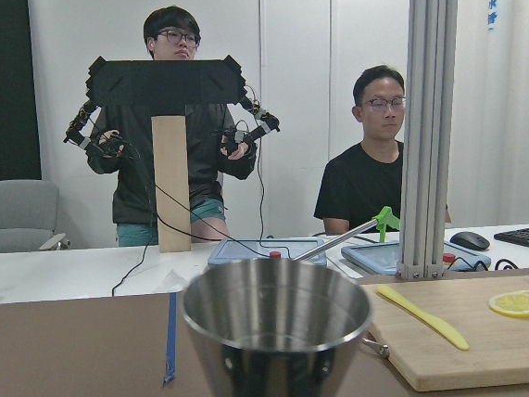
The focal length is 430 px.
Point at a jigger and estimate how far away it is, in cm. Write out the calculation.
Location: (260, 376)
Opposite edges: (193, 342), (358, 342)
Span in the image = 358 − 193 = 165 px
Physical span ≈ 8.4 cm
Distance = focal length × physical span / span in the image = 430 × 8.4 / 165 = 21.9 cm
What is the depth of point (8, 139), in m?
2.233
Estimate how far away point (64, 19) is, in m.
2.288
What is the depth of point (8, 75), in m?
2.193
